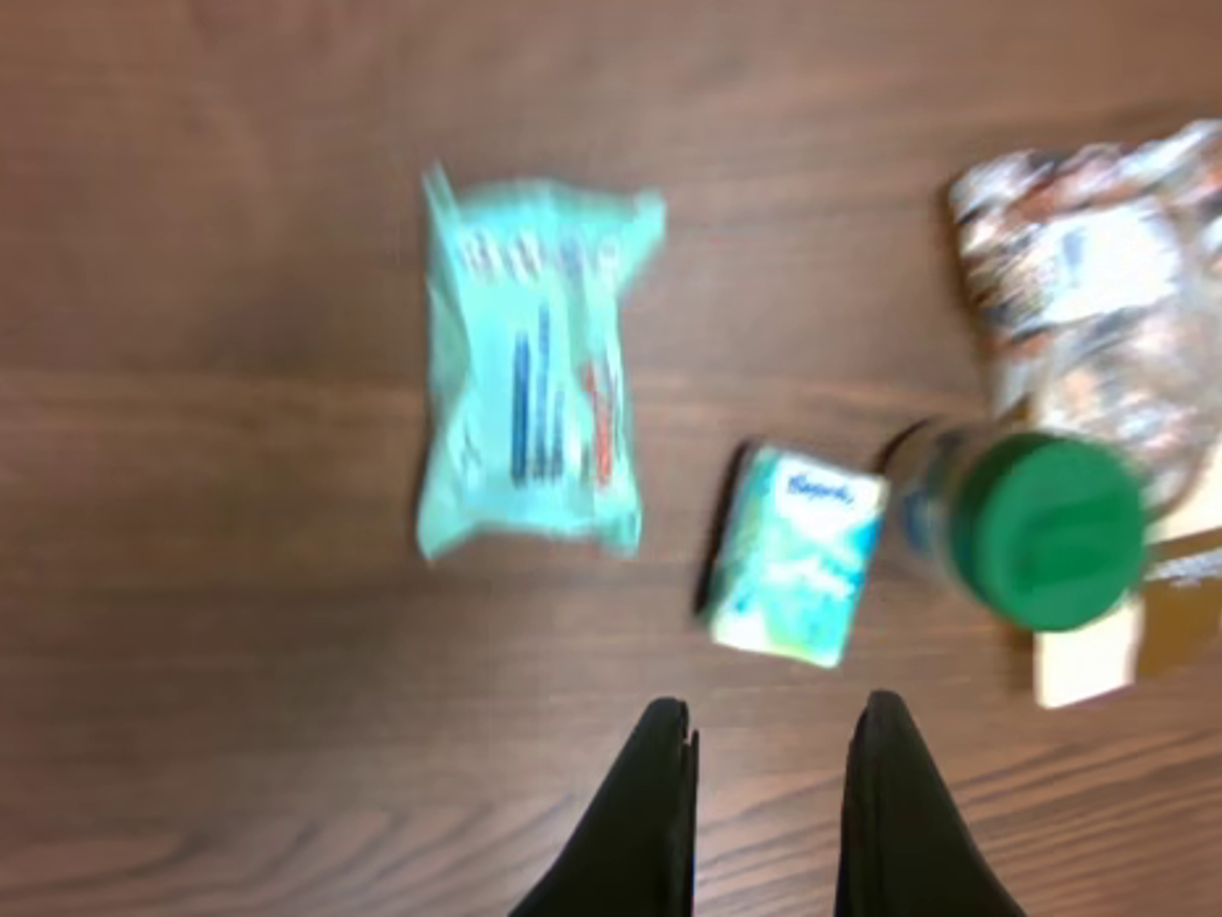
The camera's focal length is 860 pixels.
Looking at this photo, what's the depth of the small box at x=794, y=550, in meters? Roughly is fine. 0.32 meters
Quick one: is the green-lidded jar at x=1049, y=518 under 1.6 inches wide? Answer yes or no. no
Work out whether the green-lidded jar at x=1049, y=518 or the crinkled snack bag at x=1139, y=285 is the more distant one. the crinkled snack bag
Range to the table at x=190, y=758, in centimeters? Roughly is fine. 30 centimeters
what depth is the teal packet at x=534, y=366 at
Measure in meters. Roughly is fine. 0.29 meters
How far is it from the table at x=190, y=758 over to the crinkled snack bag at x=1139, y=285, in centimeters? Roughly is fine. 40 centimeters
